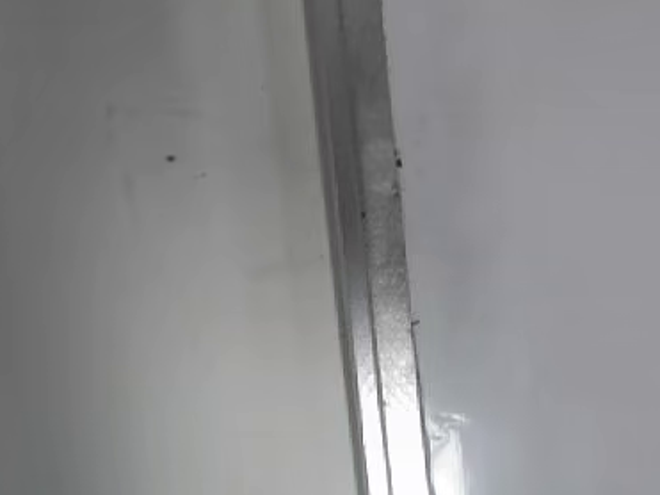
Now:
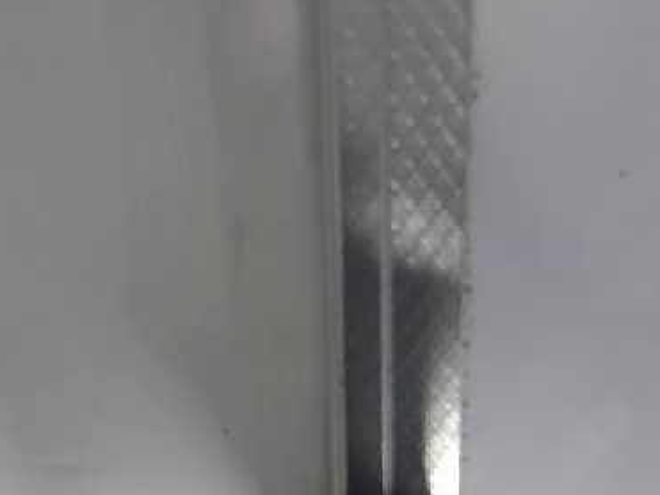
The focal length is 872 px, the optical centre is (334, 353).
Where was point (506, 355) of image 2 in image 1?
[399, 29]
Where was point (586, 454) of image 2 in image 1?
[450, 85]
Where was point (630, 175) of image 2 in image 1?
out of view
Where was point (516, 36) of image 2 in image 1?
out of view
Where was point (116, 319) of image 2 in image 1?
[202, 20]
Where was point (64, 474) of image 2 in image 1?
[178, 110]
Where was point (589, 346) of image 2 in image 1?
[443, 22]
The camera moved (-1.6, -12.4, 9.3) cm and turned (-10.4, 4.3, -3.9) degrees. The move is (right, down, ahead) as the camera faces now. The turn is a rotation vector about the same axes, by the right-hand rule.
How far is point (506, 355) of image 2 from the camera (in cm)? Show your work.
Same point in image 1: (399, 29)
Lens distortion: small
With the camera's turn undone = (399, 29) rotated by (10.4, -4.3, 3.9) degrees = (366, -161)
Disparity in y = -161 - 355 = -516 px
Pixels from centre = -161 - 353 = -514 px
Depth = (focal length * move down - pixels from centre * move ahead) / disparity = (872 * (-12.4) - (-514) * 9.3) / (-516) = (-10812.8 - (-4780.2)) / (-516) = -6032.6 / (-516) = 11.7 cm
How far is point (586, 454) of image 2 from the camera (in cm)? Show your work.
Same point in image 1: (450, 85)
Lens distortion: small
With the camera's turn undone = (450, 85) rotated by (10.4, -4.3, 3.9) degrees = (415, -90)
Disparity in y = -90 - 454 = -544 px
Pixels from centre = -90 - 353 = -443 px
Depth = (focal length * move down - pixels from centre * move ahead) / disparity = (872 * (-12.4) - (-443) * 9.3) / (-544) = (-10812.8 - (-4119.9)) / (-544) = -6692.9 / (-544) = 12.3 cm
